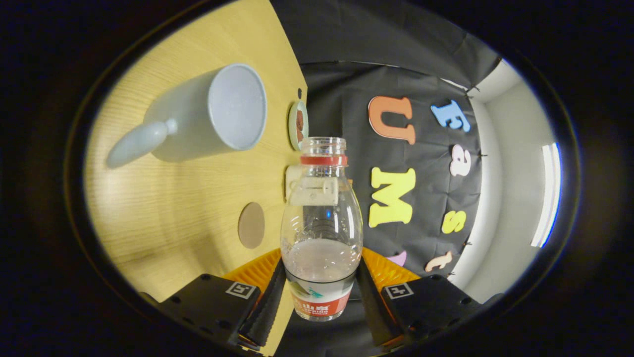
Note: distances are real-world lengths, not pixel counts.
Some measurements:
spatial distance the point at [401, 222] to the point at [419, 136]: 0.587m
the point at [445, 175] behind the point at [189, 220] (depth): 0.691m
more distant: the point at [194, 194] or the point at [419, 136]: the point at [419, 136]
the point at [434, 179] distance from the point at [445, 175]: 0.110m
lens-to-point at [300, 74] distance: 0.606m
true distance the point at [189, 220] to the point at [300, 74]: 0.815m
the point at [401, 222] camera depth: 0.840m
